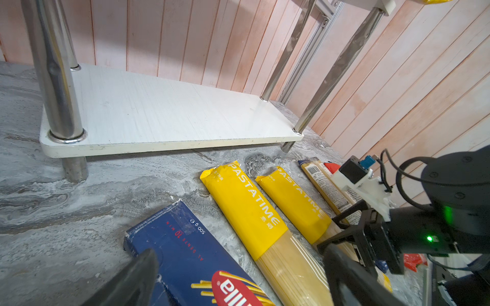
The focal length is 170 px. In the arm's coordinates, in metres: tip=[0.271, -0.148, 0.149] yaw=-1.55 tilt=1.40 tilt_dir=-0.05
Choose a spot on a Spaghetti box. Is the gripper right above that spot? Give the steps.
Spaghetti box: at (201, 277)
Going straight down, the gripper lands: below the picture
Offset right in the picture ≈ 0.000 m
Offset up in the picture ≈ 0.025 m
Picture right, in the arm's axes = (cos(yaw), sin(yaw)) = (cos(-1.55), sin(-1.55)) = (0.021, -1.000)
Picture up, in the arm's axes = (-sin(yaw), cos(yaw)) = (1.000, 0.021)
Move = offset right × picture right + offset up × picture up = 0.000 × (0.021, -1.000) + 0.025 × (1.000, 0.021) = (0.025, 0.001) m
Goal = tip + move = (0.271, -0.148) + (0.025, 0.001) = (0.296, -0.147) m
Distance to move = √(0.025² + 0.001²) = 0.025 m
Lined up (within 0.02 m)? 0.025 ≥ 0.02, so no
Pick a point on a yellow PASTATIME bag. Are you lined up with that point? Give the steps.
Yellow PASTATIME bag: at (256, 221)
Going straight down, the gripper lands: below the picture
Offset right in the picture ≈ 0.072 m
Offset up in the picture ≈ 0.108 m
Picture right, in the arm's axes = (cos(yaw), sin(yaw)) = (cos(-1.55), sin(-1.55)) = (0.021, -1.000)
Picture up, in the arm's axes = (-sin(yaw), cos(yaw)) = (1.000, 0.021)
Move = offset right × picture right + offset up × picture up = 0.072 × (0.021, -1.000) + 0.108 × (1.000, 0.021) = (0.110, -0.070) m
Goal = tip + move = (0.271, -0.148) + (0.110, -0.070) = (0.381, -0.218) m
Distance to move = √(0.110² + (-0.070)²) = 0.130 m
Lined up (within 0.02 m)? 0.130 ≥ 0.02, so no
